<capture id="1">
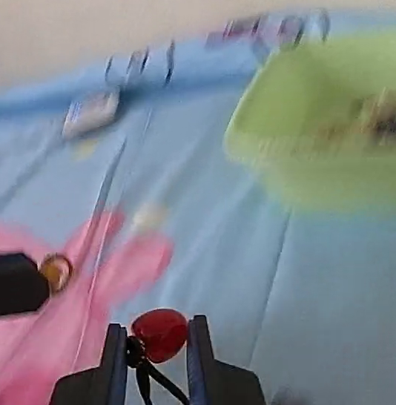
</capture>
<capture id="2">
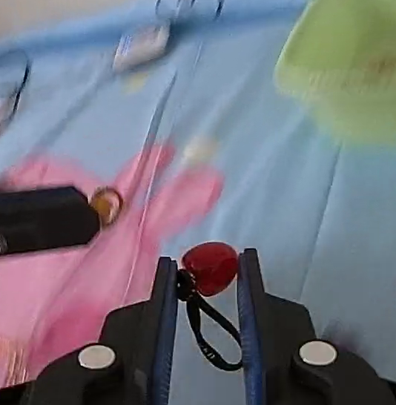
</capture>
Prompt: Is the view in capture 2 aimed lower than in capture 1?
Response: yes

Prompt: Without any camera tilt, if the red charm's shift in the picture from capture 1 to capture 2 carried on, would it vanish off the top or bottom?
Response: top

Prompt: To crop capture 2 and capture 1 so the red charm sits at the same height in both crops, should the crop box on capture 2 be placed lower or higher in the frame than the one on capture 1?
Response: higher

